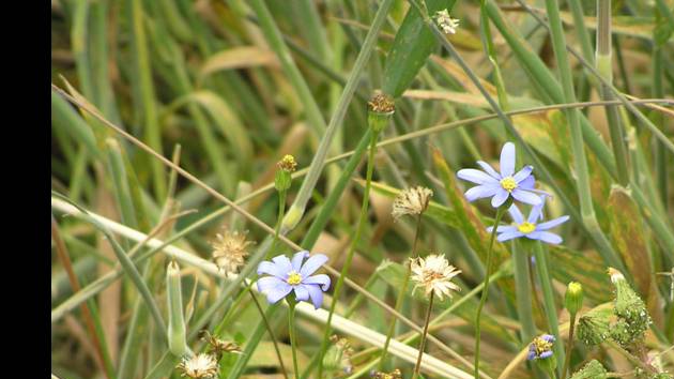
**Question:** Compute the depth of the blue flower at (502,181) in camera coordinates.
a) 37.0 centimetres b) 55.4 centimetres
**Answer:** b) 55.4 centimetres

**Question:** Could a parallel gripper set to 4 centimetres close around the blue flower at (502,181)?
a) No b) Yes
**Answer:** b) Yes

